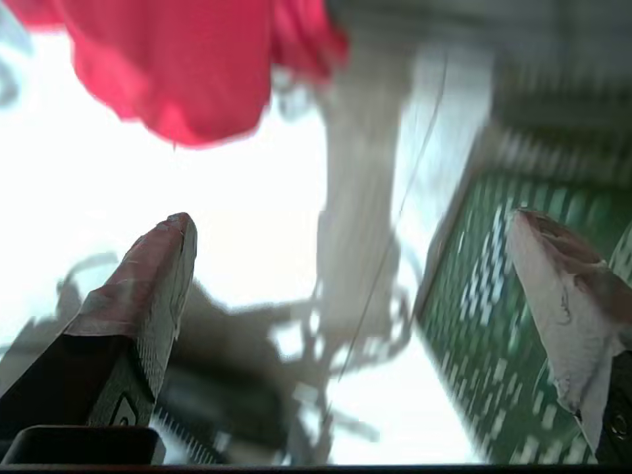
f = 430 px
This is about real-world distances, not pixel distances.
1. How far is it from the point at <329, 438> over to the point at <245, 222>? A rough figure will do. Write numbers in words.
forty-three centimetres
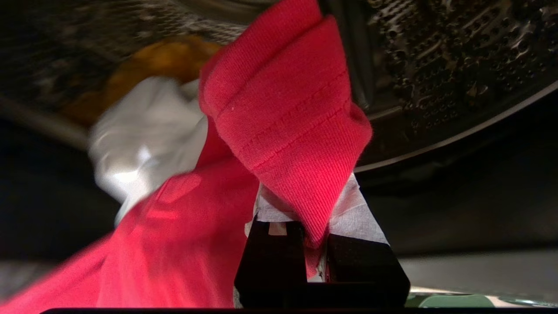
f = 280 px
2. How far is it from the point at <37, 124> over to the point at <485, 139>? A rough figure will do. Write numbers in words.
thirty-seven centimetres
